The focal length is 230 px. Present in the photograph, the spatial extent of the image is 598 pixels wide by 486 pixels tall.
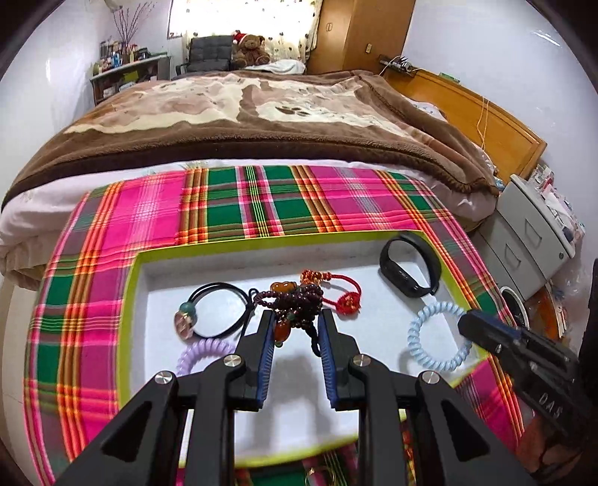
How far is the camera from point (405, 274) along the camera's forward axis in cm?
20.4

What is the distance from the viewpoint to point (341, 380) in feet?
0.235

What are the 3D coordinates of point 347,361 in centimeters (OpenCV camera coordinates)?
(2.0, 4.0, 8.0)

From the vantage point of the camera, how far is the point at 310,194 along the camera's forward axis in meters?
0.277

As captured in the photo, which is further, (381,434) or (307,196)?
(307,196)

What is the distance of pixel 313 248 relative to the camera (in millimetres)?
198

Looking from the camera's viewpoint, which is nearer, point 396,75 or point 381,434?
point 381,434

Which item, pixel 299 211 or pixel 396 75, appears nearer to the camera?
pixel 299 211

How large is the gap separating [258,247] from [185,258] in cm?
6.0

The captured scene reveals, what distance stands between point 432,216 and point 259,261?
26.9 cm

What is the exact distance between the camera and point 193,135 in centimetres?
36.5

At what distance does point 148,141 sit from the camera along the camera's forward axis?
1.116 feet

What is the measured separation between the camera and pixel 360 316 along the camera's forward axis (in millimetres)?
183

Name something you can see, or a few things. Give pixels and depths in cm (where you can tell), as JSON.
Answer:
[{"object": "brown blanket", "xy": [242, 111], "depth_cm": 60.0}, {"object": "dark beaded bracelet", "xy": [297, 301]}, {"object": "red knotted bracelet", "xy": [338, 292]}, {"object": "lilac coil bracelet", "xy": [200, 353]}, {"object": "black cord bracelet", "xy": [214, 310]}, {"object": "black wristband", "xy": [409, 269]}]

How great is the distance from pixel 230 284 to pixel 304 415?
4.50 inches

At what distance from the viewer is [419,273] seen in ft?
0.744

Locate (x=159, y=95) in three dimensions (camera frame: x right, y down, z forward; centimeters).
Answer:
(-62.0, -74.1, 71.8)

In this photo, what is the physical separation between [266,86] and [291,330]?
1.317m
